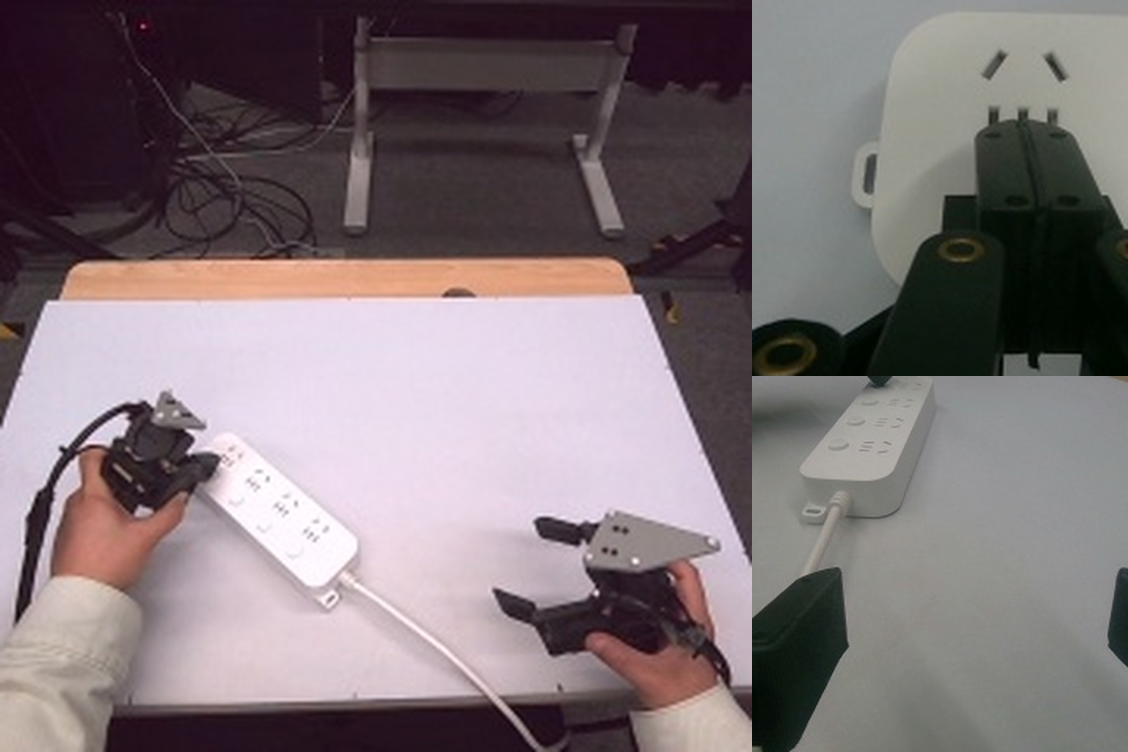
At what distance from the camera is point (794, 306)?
0.453 feet

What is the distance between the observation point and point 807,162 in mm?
150

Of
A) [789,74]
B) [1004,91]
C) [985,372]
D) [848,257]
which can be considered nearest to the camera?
[985,372]

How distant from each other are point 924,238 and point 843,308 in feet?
0.130

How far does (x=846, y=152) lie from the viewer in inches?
5.89

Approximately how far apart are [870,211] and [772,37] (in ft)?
0.212

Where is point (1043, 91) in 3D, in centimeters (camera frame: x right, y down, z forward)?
(2.3, -2.1, 11.6)

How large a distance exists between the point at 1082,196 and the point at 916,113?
1.94 inches

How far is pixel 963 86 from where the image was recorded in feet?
0.388

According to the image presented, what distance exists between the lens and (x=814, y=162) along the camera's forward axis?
0.150m

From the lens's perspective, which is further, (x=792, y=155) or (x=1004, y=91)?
(x=792, y=155)

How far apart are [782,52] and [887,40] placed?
1.25 inches

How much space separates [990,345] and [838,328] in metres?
0.085

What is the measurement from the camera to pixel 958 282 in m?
0.068

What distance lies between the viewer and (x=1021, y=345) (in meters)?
0.083

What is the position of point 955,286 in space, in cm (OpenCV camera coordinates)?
(0.2, 1.3, 6.7)

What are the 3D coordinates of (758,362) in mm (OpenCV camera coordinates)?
(-21, 20, 62)

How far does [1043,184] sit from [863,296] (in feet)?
0.230

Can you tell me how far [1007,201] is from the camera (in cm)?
8.2

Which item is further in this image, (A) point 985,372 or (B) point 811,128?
(B) point 811,128

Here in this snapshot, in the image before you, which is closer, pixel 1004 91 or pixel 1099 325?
pixel 1099 325

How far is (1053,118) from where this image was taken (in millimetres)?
117

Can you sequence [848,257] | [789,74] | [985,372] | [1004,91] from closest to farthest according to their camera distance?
[985,372] → [1004,91] → [848,257] → [789,74]
